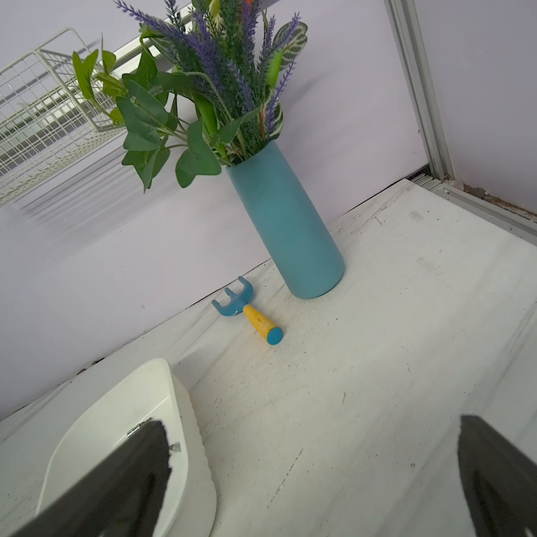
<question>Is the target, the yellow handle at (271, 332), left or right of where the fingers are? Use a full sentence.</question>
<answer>To line up with the yellow handle at (271, 332), the gripper must shift left.</answer>
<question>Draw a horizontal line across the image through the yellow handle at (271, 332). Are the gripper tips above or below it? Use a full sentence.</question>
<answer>In the image, the gripper tips are below the yellow handle at (271, 332).</answer>
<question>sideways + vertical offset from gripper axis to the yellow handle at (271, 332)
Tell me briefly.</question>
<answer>It's 5.6 centimetres to the left and 18.3 centimetres down.</answer>
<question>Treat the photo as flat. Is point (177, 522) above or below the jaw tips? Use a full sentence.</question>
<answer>Point (177, 522) appears below the jaw tips in the photo.</answer>
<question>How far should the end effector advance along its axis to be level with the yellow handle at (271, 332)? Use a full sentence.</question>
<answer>To be level with the yellow handle at (271, 332), the gripper must still advance 27.4 centimetres.</answer>
